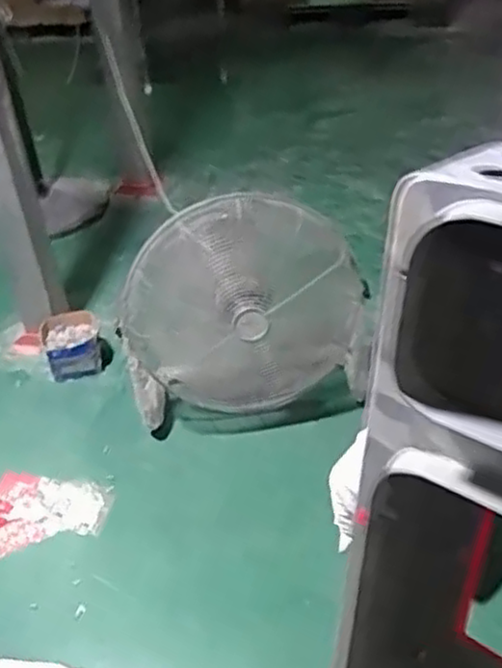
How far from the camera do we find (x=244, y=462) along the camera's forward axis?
164.3 cm

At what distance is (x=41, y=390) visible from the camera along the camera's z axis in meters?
1.84

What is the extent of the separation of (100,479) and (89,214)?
1140mm

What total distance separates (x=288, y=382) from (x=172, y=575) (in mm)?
518

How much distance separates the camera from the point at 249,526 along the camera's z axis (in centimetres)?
153.6

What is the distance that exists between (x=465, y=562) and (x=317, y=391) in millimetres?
1073

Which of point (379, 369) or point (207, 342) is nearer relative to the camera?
point (379, 369)

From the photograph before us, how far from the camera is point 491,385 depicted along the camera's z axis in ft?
1.83

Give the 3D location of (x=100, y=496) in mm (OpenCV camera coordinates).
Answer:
(-335, 362, 1605)

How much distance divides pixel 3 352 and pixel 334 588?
1073 millimetres

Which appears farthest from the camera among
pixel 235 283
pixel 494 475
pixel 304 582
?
pixel 235 283

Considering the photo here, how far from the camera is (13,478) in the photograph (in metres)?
1.63

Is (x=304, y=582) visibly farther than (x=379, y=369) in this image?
Yes

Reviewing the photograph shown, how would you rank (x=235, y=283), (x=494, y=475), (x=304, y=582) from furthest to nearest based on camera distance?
1. (x=235, y=283)
2. (x=304, y=582)
3. (x=494, y=475)

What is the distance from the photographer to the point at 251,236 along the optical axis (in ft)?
5.20

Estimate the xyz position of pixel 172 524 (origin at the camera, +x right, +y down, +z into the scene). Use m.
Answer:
(-0.169, 0.412, 1.562)

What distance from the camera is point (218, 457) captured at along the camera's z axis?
1664mm

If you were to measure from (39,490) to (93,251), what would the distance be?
0.94 meters

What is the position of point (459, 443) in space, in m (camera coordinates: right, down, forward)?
(0.133, 0.070, 0.462)

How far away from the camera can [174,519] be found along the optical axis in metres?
1.57

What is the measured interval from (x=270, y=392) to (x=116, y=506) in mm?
435

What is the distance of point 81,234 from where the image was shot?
231.6 cm

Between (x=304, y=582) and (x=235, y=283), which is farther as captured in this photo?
(x=235, y=283)
